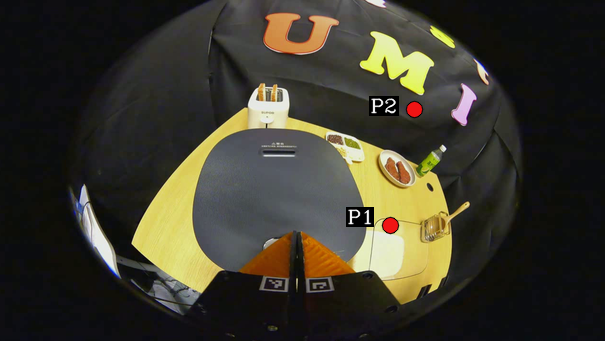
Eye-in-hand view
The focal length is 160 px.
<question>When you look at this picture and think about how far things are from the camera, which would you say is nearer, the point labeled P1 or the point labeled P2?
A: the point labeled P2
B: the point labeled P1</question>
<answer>B</answer>
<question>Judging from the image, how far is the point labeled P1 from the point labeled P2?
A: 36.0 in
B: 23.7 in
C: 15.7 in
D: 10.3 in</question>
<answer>B</answer>
